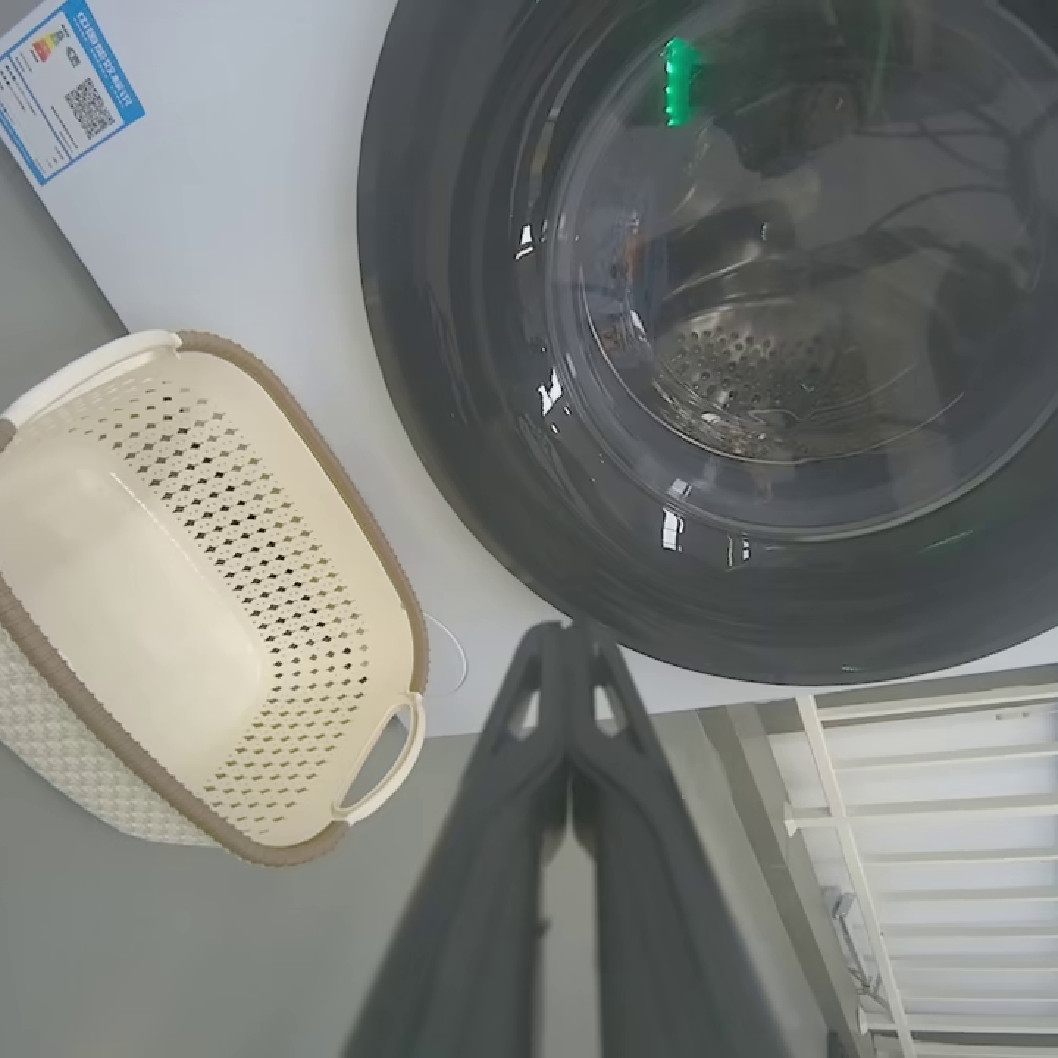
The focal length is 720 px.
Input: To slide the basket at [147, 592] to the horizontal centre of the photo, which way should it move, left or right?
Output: right
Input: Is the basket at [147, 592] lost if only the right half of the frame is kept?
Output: yes
